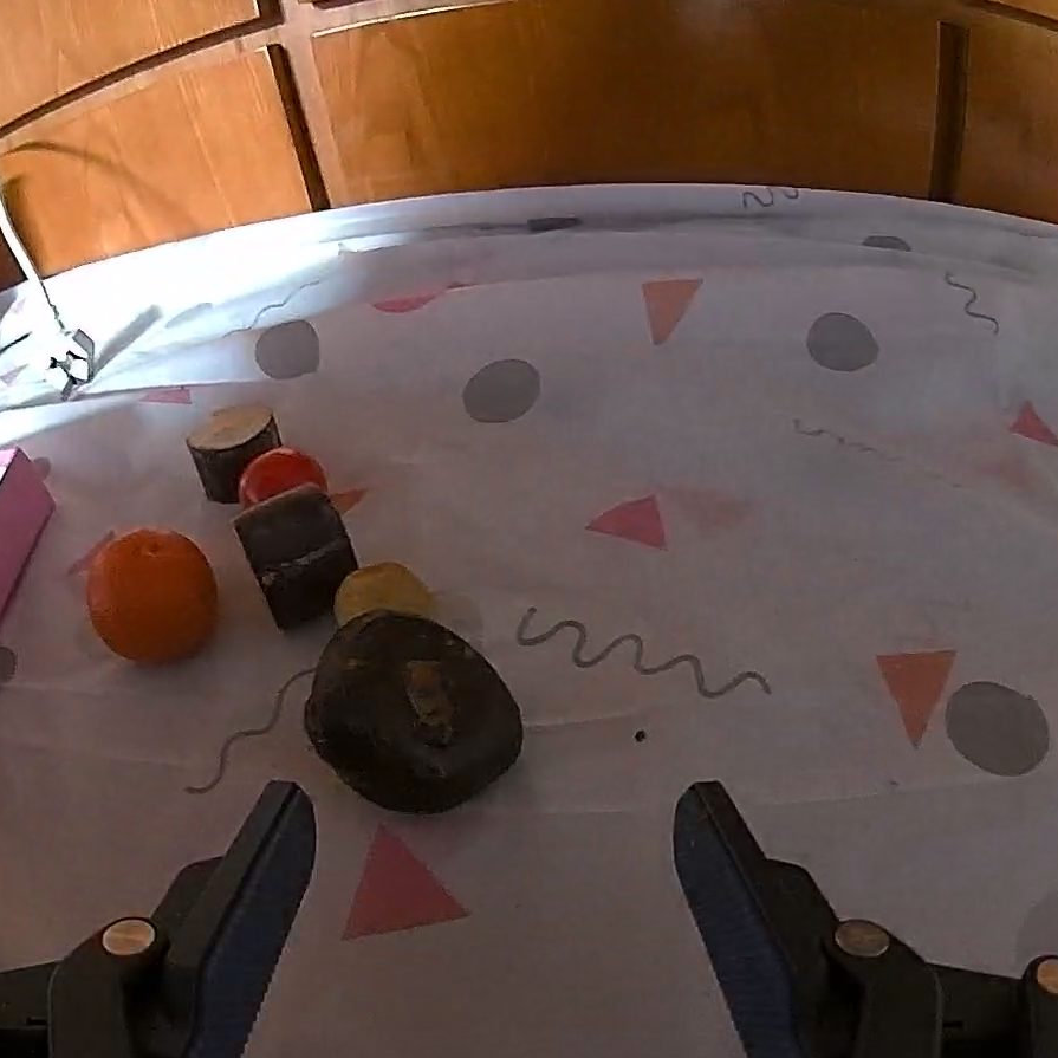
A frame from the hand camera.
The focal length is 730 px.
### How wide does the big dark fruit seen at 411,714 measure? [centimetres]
5 cm.

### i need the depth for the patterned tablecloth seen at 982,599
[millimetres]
177 mm.

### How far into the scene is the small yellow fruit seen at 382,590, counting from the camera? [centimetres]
18 cm.

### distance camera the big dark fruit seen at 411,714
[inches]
6 in.

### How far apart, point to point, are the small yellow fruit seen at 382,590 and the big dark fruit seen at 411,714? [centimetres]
4 cm.

